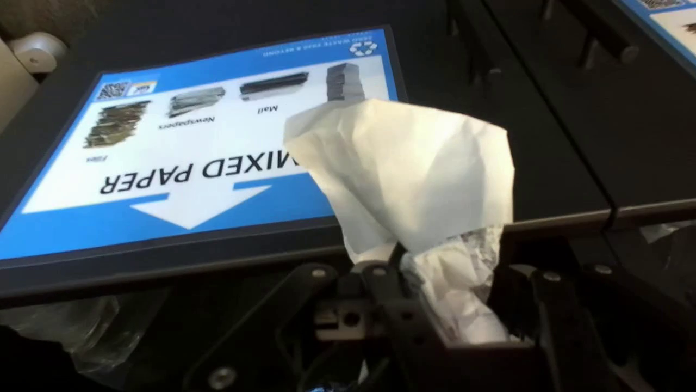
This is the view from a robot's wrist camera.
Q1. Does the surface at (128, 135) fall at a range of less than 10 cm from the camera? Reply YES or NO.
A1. NO

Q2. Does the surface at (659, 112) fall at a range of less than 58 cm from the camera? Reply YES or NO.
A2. YES

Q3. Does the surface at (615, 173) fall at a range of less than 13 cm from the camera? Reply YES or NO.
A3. NO

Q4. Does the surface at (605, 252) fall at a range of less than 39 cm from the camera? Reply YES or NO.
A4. YES

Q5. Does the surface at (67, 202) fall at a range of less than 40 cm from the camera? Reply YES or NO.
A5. YES

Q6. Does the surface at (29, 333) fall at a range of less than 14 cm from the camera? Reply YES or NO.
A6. NO

